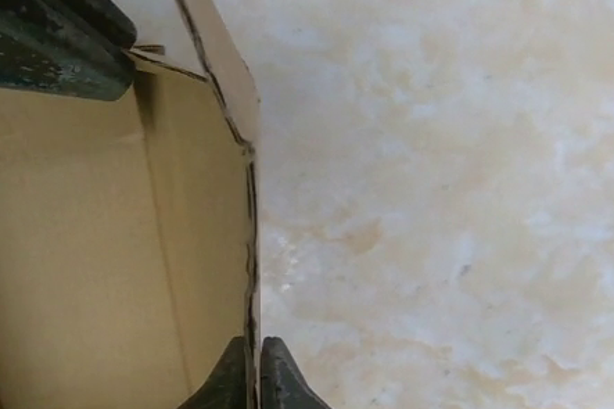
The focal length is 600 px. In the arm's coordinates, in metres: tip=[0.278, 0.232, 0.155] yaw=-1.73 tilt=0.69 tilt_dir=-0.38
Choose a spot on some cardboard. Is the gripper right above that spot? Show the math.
Cardboard: at (51, 211)
Where the gripper would land: (211, 250)
Gap right in the picture ≈ -0.068 m
Gap up in the picture ≈ 0.021 m
Picture right, in the arm's axes = (cos(yaw), sin(yaw)) = (cos(-1.73), sin(-1.73)) = (-0.159, -0.987)
Picture up, in the arm's axes = (-sin(yaw), cos(yaw)) = (0.987, -0.159)
Move = gap right × picture right + gap up × picture up = -0.068 × (-0.159, -0.987) + 0.021 × (0.987, -0.159) = (0.032, 0.064) m
New position = tip + move = (0.278, 0.232) + (0.032, 0.064) = (0.310, 0.296) m
Distance to move = √(0.032² + 0.064²) = 0.072 m
Lined up (within 0.02 m)? 0.072 ≥ 0.02, so no
